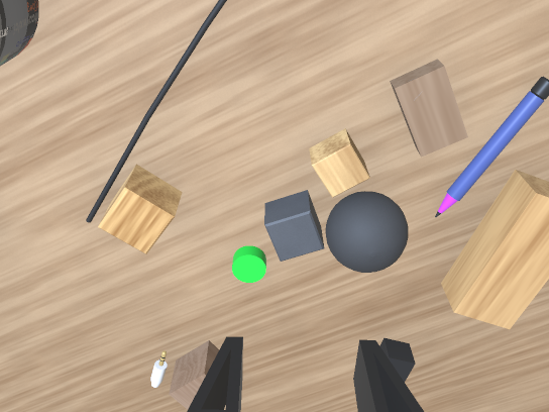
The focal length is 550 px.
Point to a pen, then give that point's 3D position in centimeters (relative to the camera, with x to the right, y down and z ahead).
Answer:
(498, 142), at (13.3, -3.7, 32.8)

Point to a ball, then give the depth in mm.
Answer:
(366, 231), 315 mm

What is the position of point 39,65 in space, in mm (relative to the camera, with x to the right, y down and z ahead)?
(-134, -81, 313)

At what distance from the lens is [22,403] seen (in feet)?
1.477

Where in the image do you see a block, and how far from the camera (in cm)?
(293, 225), 33.3 cm

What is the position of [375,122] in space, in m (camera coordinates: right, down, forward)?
(0.061, -0.050, 0.331)

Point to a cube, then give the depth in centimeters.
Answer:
(338,163), 31.7 centimeters

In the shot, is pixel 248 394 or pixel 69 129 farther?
pixel 248 394

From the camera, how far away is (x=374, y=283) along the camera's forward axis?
391mm

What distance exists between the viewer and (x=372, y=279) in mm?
389

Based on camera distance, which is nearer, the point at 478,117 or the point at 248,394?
the point at 478,117

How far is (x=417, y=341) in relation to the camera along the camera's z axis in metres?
0.418

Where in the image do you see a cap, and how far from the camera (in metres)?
[249, 264], 0.368 metres

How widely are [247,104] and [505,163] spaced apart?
0.165m

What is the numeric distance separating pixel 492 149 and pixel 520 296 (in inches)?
3.94

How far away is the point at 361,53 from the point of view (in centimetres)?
31.1

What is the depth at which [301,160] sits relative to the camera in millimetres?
343

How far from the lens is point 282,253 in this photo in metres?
0.343

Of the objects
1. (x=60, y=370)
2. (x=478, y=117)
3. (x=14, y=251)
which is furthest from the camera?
(x=60, y=370)

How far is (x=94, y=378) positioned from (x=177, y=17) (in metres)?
0.291

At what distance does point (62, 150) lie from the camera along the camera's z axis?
1.114ft

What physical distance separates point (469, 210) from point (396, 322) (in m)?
0.103
